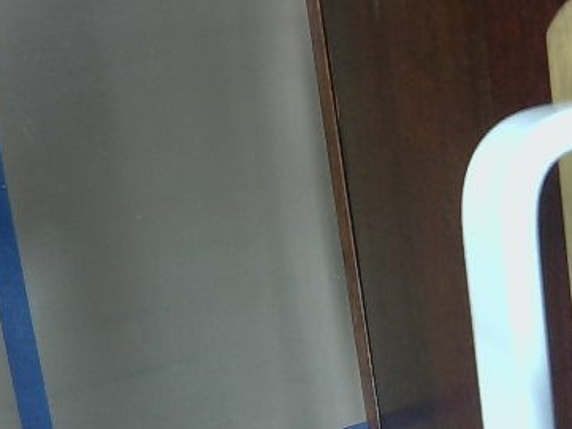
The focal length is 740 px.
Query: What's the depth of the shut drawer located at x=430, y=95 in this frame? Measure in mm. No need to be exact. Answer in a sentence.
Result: Measured from the camera, the shut drawer located at x=430, y=95 is 217 millimeters away.
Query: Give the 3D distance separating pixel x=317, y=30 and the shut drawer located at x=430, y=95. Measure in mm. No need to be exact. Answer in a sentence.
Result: The shut drawer located at x=430, y=95 lies at a distance from pixel x=317, y=30 of about 79 millimeters.
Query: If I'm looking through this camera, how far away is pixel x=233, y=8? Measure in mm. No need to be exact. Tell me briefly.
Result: From the lens, pixel x=233, y=8 is about 276 millimeters away.
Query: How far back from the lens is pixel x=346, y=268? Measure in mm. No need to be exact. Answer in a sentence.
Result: The estimated depth of pixel x=346, y=268 from the camera is 300 millimeters.
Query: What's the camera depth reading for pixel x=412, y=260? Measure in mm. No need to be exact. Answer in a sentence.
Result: Seen from the camera, pixel x=412, y=260 lies at a depth of 247 millimeters.
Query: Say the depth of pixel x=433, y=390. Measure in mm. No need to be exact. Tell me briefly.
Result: Pixel x=433, y=390 is at a depth of 253 millimeters.
